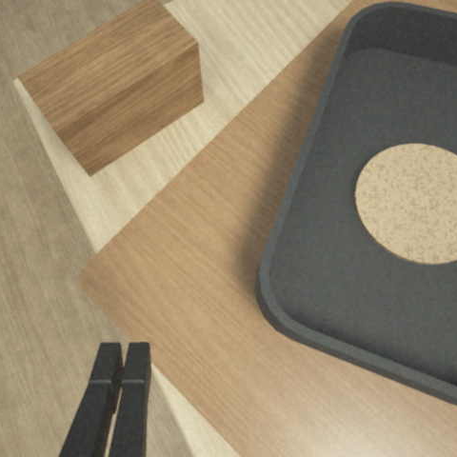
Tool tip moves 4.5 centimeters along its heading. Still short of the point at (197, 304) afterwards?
yes
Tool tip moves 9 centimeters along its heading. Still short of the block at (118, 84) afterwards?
yes
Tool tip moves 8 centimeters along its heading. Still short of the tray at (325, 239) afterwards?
yes
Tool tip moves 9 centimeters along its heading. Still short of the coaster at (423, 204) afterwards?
yes
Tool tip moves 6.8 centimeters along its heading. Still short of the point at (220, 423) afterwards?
no
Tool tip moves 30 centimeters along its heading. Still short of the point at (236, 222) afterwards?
no
